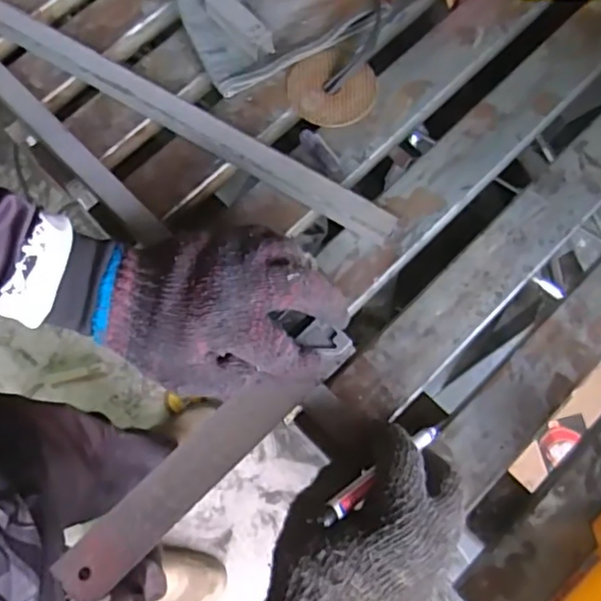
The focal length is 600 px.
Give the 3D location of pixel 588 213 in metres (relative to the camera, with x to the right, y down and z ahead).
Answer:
(0.220, -0.066, 0.468)

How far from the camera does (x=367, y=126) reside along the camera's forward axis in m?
0.49

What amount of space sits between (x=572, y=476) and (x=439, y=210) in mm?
211

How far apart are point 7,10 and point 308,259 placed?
0.35 meters

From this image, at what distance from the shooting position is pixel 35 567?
0.44 metres

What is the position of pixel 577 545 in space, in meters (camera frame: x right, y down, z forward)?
(0.181, 0.160, 0.395)

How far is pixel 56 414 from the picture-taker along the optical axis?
74.2cm

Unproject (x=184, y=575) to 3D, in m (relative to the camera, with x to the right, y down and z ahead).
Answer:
(-0.217, 0.515, 1.113)

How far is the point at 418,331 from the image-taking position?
1.434ft

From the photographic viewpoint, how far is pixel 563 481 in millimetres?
407

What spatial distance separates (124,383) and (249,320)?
980 mm

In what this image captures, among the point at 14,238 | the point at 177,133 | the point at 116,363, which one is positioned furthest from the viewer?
the point at 116,363

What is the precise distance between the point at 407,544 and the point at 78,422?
0.59m

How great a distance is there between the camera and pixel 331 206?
1.469 ft

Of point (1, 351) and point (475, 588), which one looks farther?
point (1, 351)

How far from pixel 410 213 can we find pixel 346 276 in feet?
0.23

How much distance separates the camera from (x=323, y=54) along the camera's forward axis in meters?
0.51

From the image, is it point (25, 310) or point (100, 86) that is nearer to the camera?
point (25, 310)

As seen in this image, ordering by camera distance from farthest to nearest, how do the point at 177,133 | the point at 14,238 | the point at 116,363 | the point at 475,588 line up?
the point at 116,363 > the point at 177,133 > the point at 475,588 > the point at 14,238

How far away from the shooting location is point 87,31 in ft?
1.72

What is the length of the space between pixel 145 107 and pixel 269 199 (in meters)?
0.12

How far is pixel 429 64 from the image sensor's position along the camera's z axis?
19.92 inches

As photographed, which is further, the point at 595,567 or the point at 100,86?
the point at 100,86
